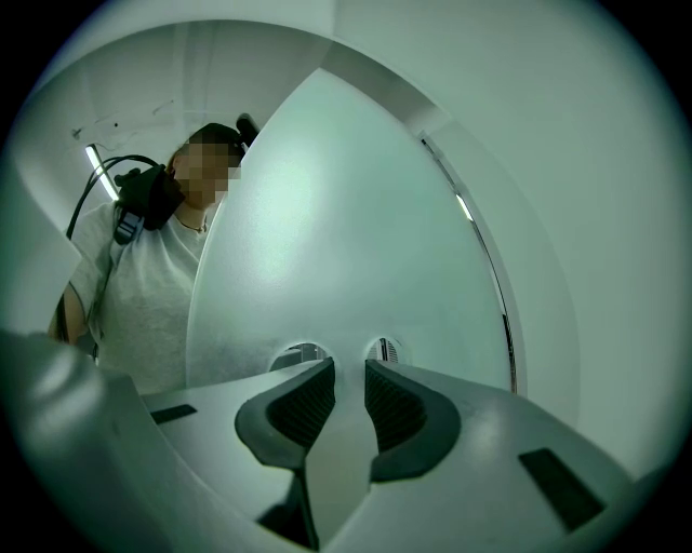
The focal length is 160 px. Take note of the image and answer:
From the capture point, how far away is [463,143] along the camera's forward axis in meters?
0.624

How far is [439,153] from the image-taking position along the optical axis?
774 millimetres

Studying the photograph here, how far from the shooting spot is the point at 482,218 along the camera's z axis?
57.8 centimetres

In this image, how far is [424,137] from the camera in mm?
874

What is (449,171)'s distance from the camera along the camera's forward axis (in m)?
0.727

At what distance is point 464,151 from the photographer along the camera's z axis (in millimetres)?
626
